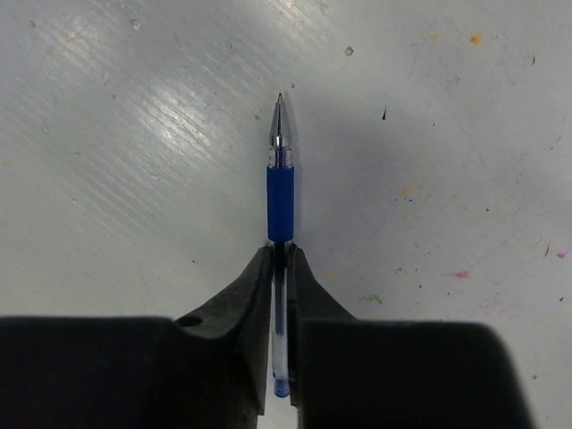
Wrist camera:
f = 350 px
Which would the camera see as farther away: pixel (392, 98) or pixel (4, 235)?
Answer: pixel (4, 235)
Which would the camera see as farther away: pixel (286, 159) or pixel (266, 407)?
Answer: pixel (266, 407)
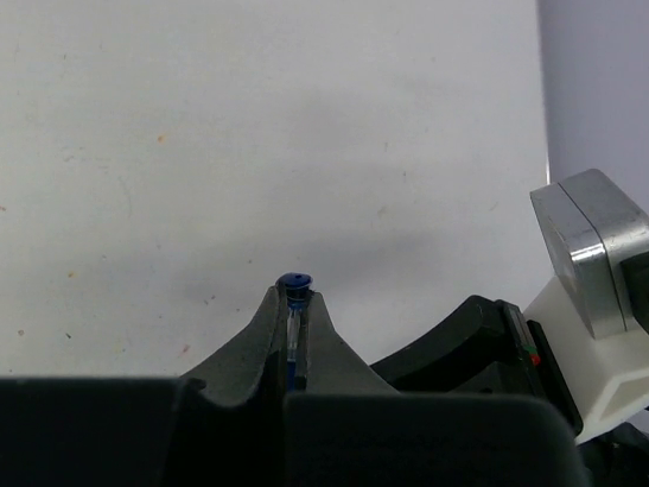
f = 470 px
Which would the camera see as farther away: pixel (469, 241) or pixel (342, 189)?
Answer: pixel (469, 241)
Which would the camera see as farther away: pixel (99, 238) or pixel (641, 35)?
Answer: pixel (641, 35)
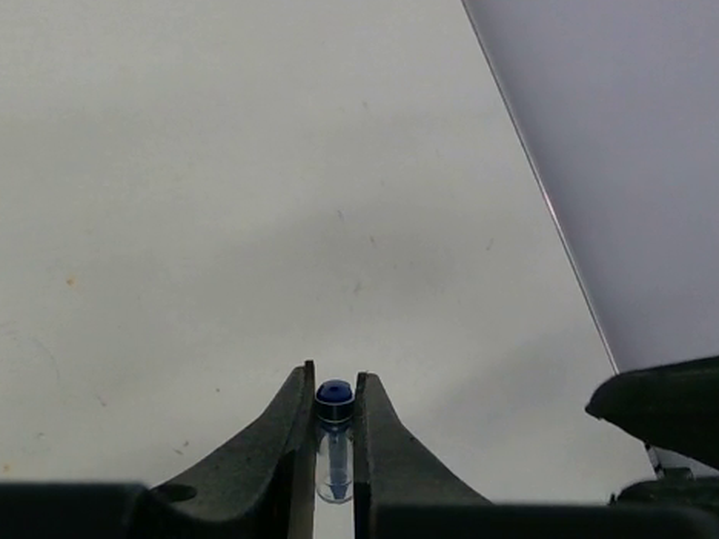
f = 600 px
Which would the camera see as farther away: pixel (681, 102) or pixel (152, 212)?
Answer: pixel (681, 102)
Which would the camera see as farther away: pixel (16, 46) or pixel (263, 447)?
Answer: pixel (16, 46)
